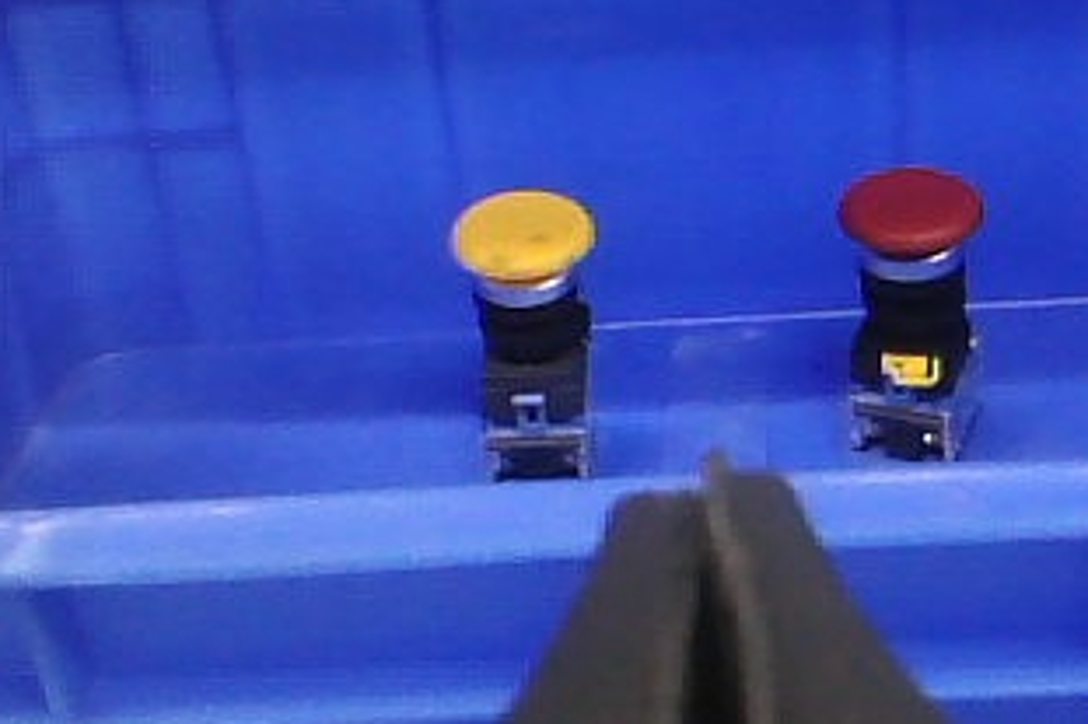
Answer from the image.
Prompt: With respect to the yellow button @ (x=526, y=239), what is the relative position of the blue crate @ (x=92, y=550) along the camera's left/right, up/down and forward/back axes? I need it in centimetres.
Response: Left by 3.3cm; down by 2.4cm; back by 25.0cm.

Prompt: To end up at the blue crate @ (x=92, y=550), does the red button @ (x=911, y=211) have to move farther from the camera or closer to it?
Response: Closer.

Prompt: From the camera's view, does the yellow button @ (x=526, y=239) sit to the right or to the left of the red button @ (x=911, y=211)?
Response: Left.

